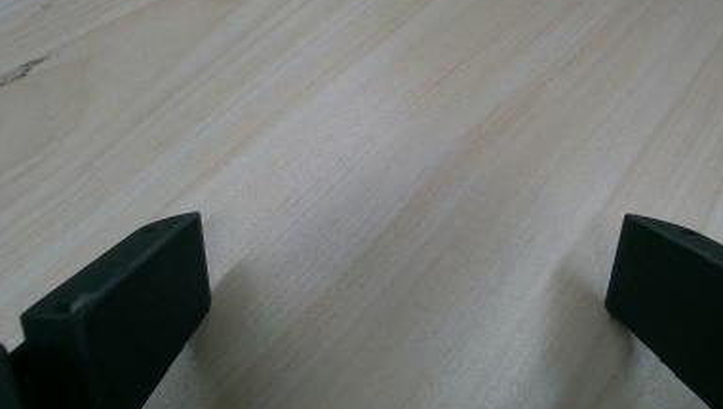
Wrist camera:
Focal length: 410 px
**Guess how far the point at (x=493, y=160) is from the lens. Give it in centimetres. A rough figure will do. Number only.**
11

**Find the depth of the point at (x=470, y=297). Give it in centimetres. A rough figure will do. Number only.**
10

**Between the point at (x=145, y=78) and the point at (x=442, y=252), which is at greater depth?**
point at (x=145, y=78)

